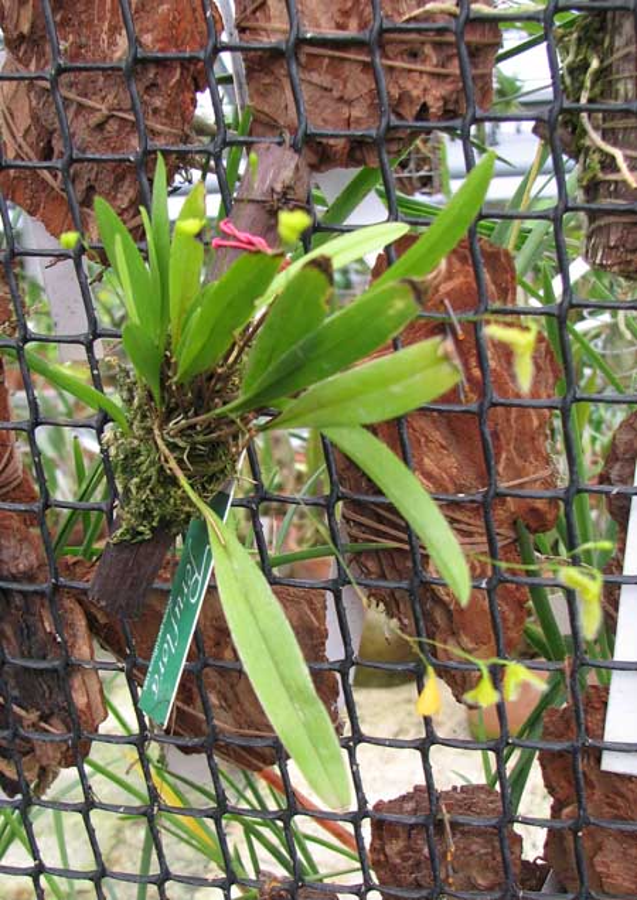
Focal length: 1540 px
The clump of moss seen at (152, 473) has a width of thirty-seven millimetres.
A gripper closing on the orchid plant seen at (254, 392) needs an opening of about one hundred sixteen millimetres.
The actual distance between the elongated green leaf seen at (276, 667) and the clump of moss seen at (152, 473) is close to seventy-seven millimetres.
